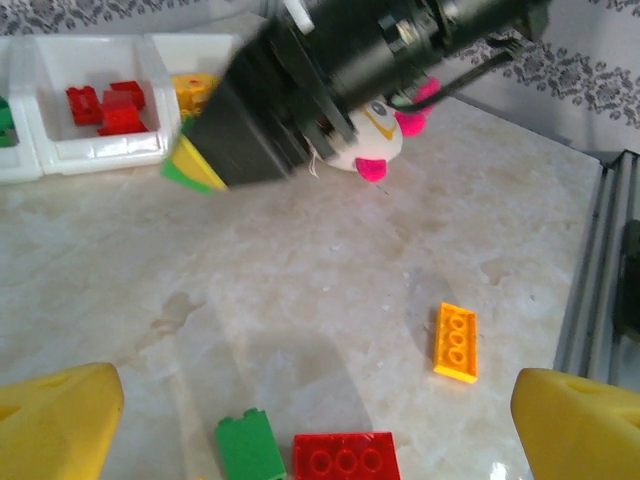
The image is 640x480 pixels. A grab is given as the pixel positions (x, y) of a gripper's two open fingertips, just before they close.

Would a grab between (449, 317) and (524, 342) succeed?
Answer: No

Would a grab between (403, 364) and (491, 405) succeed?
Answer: No

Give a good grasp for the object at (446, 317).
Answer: [[420, 333], [483, 354]]

